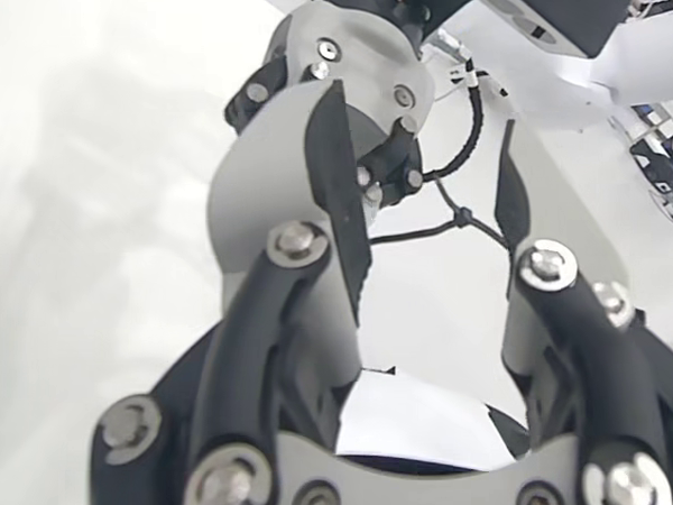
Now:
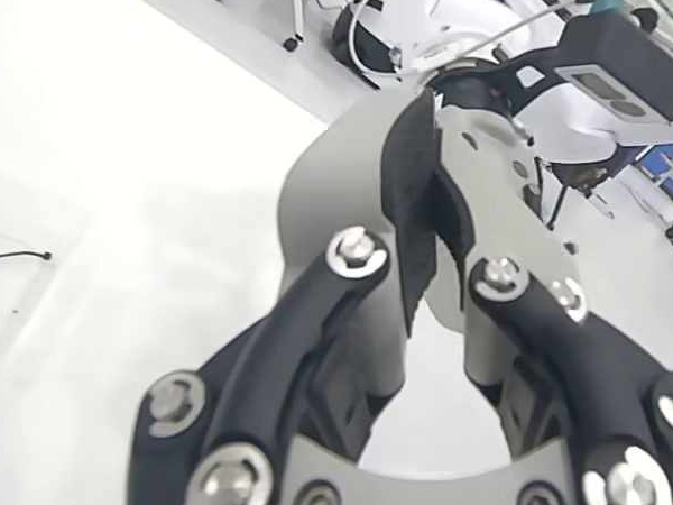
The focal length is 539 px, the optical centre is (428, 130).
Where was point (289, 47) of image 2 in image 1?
out of view
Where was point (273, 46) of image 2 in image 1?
out of view
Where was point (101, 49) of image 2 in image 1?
out of view
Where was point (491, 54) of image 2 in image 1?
moved
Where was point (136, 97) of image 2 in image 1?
out of view
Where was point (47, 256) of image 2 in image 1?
out of view
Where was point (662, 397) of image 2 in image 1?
on the gripper
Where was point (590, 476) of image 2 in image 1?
on the gripper
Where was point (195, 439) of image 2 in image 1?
on the gripper
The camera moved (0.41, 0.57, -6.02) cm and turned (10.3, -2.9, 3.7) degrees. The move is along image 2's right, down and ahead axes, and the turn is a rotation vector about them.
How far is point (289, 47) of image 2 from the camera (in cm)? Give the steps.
Same point in image 1: out of view, so can't triangulate
Depth by eye ≈ 249.3 cm
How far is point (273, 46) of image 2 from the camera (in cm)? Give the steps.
Same point in image 1: out of view, so can't triangulate
Depth by eye ≈ 242.5 cm
